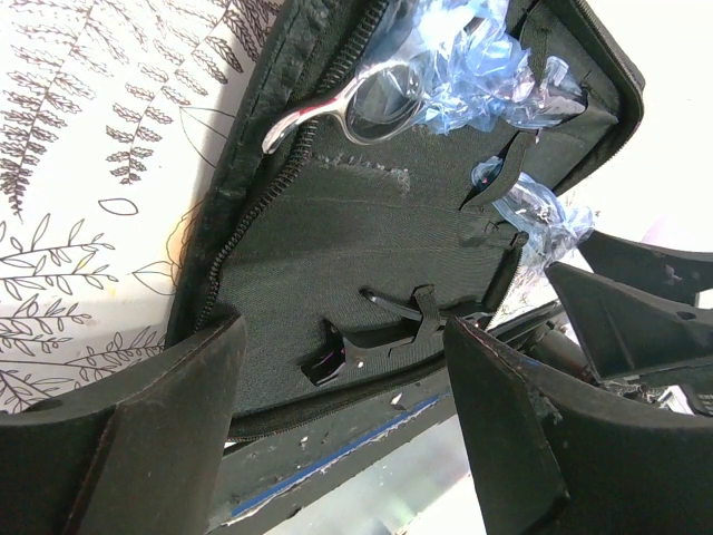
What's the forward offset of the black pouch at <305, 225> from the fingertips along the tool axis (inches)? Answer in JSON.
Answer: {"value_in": 0.9}
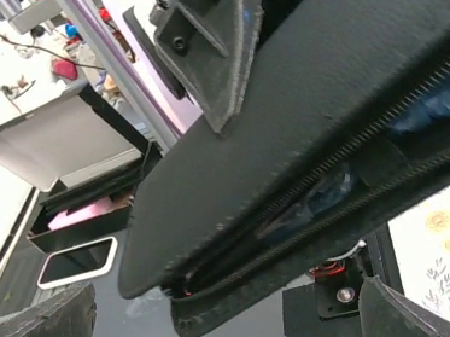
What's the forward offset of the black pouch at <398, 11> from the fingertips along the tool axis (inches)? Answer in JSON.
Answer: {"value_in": 1.5}
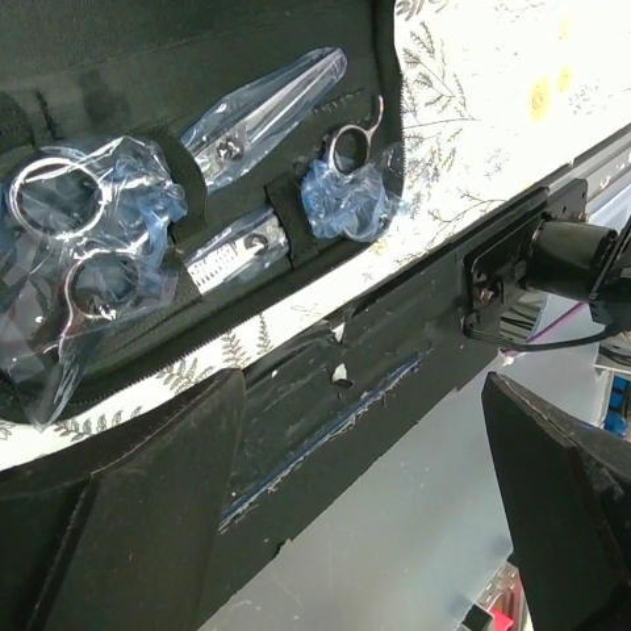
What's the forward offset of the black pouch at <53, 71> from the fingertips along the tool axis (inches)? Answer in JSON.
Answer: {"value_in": 2.9}
